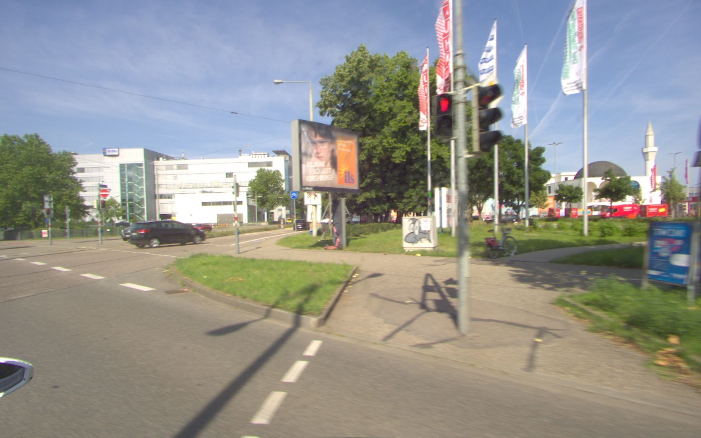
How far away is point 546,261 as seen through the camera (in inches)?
432

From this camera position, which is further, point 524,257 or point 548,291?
point 524,257

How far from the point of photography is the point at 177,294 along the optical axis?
7802 millimetres

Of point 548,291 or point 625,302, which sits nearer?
point 625,302

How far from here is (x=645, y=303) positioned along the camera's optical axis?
14.1 feet

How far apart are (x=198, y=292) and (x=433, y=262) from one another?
6.78m

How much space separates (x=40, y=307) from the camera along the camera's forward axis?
6659 mm

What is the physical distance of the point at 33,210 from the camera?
55398 millimetres

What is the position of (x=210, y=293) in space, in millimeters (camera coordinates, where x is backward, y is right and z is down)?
(-7360, -2885, 1337)

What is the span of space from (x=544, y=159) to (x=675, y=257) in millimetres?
31296

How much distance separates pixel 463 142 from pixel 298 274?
5.10 m

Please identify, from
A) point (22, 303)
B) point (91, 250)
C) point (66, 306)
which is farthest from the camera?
point (91, 250)

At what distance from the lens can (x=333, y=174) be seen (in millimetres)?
16058

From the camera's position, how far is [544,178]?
31.2 meters

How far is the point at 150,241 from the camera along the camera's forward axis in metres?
21.0

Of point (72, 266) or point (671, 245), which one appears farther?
point (72, 266)

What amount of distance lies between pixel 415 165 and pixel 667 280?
3780cm

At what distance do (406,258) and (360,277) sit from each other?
13.3 feet

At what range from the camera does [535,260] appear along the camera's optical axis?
11.1m

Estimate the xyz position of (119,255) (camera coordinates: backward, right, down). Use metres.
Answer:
(-16.42, -10.60, 1.31)

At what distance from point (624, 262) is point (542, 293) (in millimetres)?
4221

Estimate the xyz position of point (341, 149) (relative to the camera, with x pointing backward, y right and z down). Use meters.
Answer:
(-16.52, -0.42, -3.36)

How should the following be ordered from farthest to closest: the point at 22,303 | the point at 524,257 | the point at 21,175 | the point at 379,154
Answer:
the point at 21,175 > the point at 379,154 > the point at 524,257 > the point at 22,303
